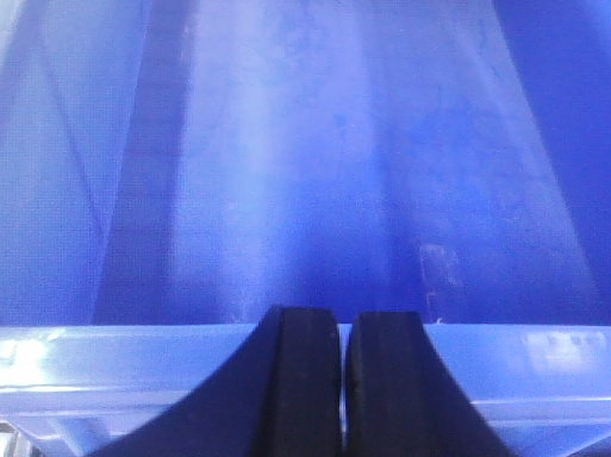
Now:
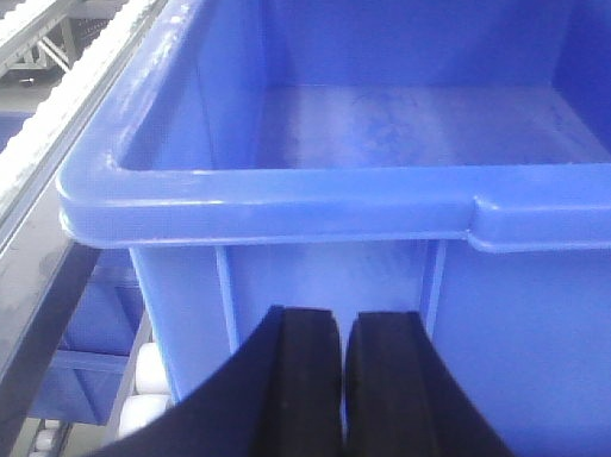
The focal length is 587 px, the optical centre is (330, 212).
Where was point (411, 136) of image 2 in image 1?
[325, 45]
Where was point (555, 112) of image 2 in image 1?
[483, 28]
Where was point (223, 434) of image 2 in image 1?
on the gripper
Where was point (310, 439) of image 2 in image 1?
on the gripper
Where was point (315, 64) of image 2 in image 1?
out of view
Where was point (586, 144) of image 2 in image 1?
[504, 78]
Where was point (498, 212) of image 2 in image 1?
hidden
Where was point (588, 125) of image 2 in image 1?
[512, 53]
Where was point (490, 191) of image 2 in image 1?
hidden
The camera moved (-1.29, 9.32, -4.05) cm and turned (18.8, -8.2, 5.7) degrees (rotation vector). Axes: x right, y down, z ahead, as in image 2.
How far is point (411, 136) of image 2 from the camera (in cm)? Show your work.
In image 1: (325, 45)
Lens distortion: small
Corrected for the turn = (325, 45) rotated by (-18.8, 8.2, -5.7) degrees = (402, 239)
Parallax in y = 239 − 136 = 103 px
Pixels from centre = 239 − 212 = 27 px
Depth = (focal length × move down − pixels from centre × move ahead) ÷ parallax = (587 × 9.32 − 27 × (-4.05)) ÷ 103 = (5470.84 − (-109.35)) ÷ 103 = 5580.19 ÷ 103 = 54.2 cm
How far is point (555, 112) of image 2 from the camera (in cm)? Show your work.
In image 1: (483, 28)
Lens distortion: small
Corrected for the turn = (483, 28) rotated by (-18.8, 8.2, -5.7) degrees = (557, 204)
Parallax in y = 204 − 112 = 92 px
Pixels from centre = 204 − 212 = -8 px
Depth = (focal length × move down − pixels from centre × move ahead) ÷ parallax = (587 × 9.32 − (-8) × (-4.05)) ÷ 92 = (5470.84 − 32.4) ÷ 92 = 5438.44 ÷ 92 = 59.1 cm
